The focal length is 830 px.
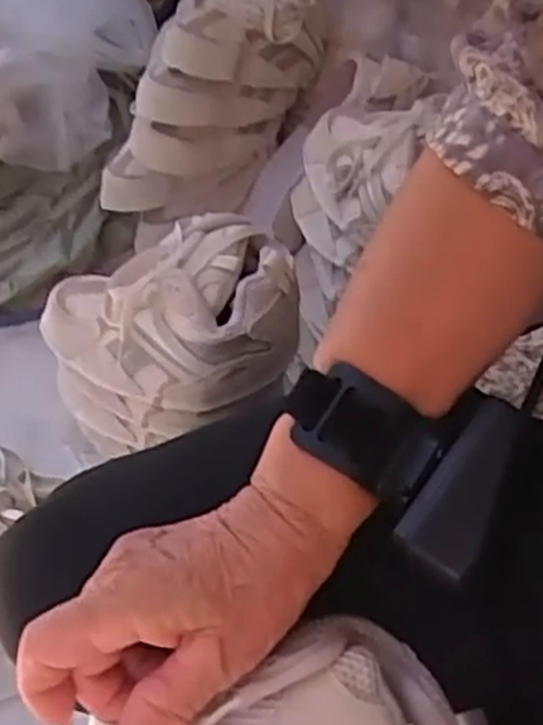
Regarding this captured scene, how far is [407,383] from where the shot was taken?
0.31m

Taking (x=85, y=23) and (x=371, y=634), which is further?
(x=85, y=23)

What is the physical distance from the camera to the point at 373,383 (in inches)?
12.27

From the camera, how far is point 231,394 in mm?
568

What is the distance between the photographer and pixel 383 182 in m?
0.59

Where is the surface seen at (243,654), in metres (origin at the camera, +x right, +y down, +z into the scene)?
(-0.010, 0.108, 0.308)

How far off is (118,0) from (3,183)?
10.56 inches

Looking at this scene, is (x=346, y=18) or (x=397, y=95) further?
(x=346, y=18)

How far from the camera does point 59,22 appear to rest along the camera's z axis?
1.01m

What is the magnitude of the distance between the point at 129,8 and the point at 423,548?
0.93 metres

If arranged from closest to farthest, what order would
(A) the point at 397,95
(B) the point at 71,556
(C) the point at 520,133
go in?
(C) the point at 520,133
(B) the point at 71,556
(A) the point at 397,95

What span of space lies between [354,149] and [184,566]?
1.328 ft

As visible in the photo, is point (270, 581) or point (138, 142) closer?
point (270, 581)

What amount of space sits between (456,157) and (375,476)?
0.12 m

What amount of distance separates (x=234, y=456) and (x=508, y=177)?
0.21 meters

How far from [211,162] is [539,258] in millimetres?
601

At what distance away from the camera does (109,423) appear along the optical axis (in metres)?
0.66

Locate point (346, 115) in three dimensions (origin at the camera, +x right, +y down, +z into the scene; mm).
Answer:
(66, -215, 721)

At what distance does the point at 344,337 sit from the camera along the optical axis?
318 mm

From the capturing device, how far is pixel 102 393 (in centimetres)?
63.4

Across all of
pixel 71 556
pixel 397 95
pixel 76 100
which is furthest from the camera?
pixel 76 100

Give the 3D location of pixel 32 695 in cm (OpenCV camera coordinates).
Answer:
(-8.7, 12.2, 30.9)

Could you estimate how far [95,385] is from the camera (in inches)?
24.98
